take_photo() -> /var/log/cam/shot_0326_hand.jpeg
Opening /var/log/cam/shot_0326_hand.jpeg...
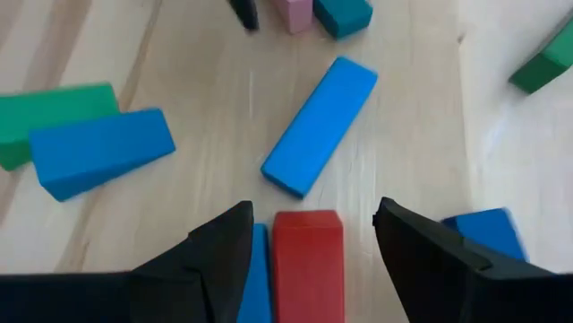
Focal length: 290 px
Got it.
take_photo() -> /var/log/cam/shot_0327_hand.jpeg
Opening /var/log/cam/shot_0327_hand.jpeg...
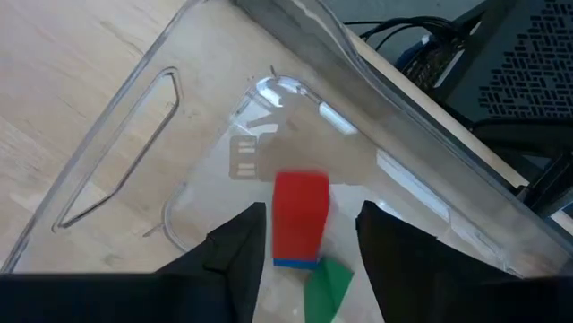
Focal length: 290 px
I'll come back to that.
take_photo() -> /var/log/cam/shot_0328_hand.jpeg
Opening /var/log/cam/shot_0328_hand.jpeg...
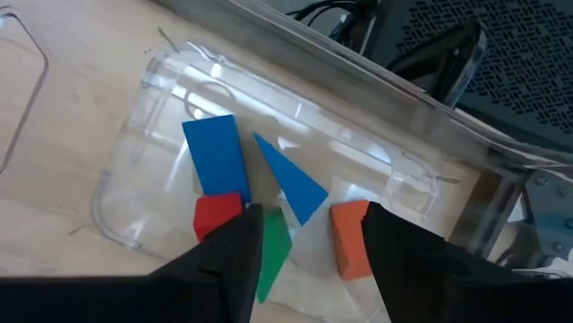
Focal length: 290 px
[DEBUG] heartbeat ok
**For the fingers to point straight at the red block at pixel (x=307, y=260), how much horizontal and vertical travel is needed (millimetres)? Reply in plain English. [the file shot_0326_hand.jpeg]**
2 millimeters left and 21 millimeters down in the gripper's frame.

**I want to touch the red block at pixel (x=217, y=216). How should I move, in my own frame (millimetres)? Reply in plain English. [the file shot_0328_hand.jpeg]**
55 millimeters left, 40 millimeters down and 63 millimeters forward, gripper frame.

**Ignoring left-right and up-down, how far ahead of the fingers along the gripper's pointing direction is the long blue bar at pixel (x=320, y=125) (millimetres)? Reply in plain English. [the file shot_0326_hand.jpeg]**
I'd say 45 millimeters.

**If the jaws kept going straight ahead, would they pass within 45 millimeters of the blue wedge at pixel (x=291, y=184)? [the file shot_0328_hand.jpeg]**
Yes.

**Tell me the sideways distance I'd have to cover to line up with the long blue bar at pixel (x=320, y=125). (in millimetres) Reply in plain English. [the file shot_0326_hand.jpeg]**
6 millimeters right, roughly.

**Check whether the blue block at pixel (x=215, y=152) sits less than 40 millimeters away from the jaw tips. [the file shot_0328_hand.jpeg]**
No.

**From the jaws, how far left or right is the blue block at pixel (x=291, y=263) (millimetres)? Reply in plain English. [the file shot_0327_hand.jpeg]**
Looks like 8 millimeters left.

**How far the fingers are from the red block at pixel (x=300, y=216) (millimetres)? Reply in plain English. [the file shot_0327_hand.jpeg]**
71 millimeters, roughly.

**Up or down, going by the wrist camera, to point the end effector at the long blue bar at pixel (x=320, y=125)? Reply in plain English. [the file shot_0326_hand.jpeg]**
Up, in the image.

